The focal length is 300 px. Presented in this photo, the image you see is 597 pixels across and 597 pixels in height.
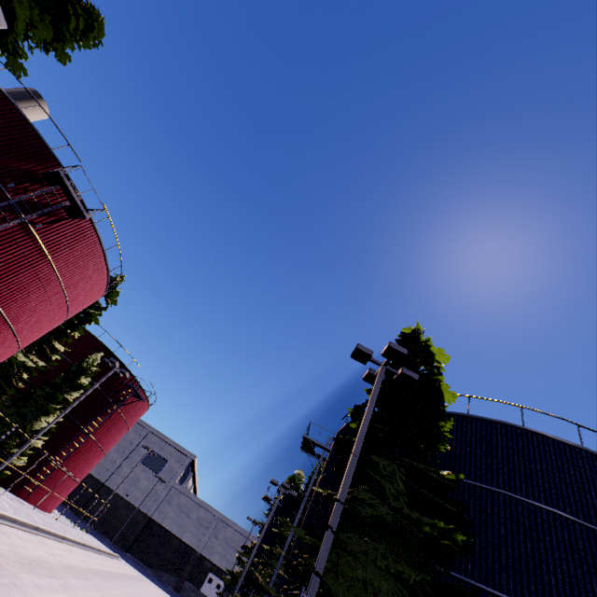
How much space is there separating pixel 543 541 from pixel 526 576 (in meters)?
1.30

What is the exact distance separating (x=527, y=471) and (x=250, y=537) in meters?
53.3

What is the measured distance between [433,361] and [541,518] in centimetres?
615

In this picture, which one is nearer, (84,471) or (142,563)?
(84,471)

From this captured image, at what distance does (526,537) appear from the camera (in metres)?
9.99

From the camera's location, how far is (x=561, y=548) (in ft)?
31.7

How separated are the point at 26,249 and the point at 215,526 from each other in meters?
53.9

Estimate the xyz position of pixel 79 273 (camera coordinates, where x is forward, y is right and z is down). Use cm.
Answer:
(1877, -1375, -155)

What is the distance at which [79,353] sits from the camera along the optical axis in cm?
2897

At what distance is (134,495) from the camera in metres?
50.8

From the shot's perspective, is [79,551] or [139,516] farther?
[139,516]

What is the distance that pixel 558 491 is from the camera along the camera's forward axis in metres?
10.9

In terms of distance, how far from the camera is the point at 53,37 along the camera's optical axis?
13805 millimetres

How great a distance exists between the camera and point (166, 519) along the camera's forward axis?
49688 mm

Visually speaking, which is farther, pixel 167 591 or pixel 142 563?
pixel 142 563

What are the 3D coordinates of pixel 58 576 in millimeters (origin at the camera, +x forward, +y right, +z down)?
(12906, -10385, 11999)

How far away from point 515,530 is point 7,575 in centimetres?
1657

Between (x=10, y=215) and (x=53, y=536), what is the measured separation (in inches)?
810

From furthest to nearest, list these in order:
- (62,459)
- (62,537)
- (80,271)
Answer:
(62,459) → (62,537) → (80,271)

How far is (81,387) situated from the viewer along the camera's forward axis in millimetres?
25297

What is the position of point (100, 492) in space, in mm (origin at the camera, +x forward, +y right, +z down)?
(50062, -33245, 32619)

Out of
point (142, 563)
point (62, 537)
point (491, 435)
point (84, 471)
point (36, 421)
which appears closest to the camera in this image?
point (491, 435)

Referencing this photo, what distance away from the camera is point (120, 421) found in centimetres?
3203
